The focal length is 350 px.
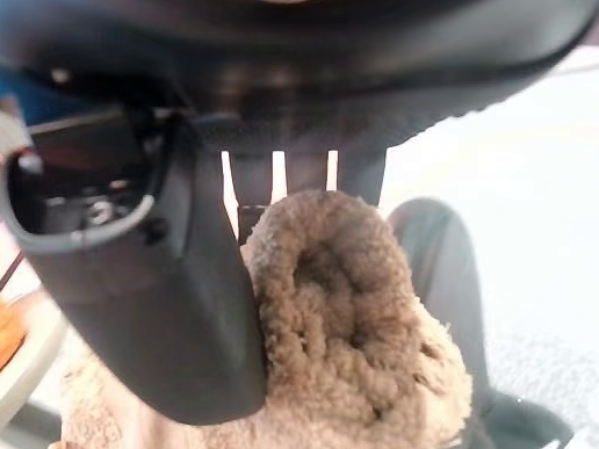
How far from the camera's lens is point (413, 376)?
78 millimetres

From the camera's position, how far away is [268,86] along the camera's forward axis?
5.5 cm

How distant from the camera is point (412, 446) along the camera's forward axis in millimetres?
73

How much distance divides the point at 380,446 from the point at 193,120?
76 mm

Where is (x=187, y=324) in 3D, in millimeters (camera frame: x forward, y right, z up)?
(61, -21, -18)

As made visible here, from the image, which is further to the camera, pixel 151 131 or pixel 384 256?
pixel 384 256

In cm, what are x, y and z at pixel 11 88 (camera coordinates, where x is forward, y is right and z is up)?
(4.8, -4.2, 2.0)

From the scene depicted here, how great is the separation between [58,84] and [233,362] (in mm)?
56

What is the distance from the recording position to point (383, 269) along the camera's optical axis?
0.081 metres

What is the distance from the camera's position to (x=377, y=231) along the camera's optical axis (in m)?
0.083

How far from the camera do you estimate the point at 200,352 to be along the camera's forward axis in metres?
0.065

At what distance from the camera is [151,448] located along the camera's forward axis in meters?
0.110

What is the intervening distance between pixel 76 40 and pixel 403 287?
75 mm

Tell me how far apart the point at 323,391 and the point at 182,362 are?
3.1 centimetres

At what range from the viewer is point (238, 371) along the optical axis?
0.220ft

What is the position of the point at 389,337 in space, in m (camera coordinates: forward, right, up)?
(0.079, 0.020, -0.025)

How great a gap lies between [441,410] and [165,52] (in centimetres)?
8.6

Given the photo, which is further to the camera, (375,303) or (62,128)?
(375,303)

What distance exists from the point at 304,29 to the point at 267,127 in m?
0.019

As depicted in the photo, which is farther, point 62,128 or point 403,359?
point 403,359

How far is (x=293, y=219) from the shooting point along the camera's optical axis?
0.082 metres
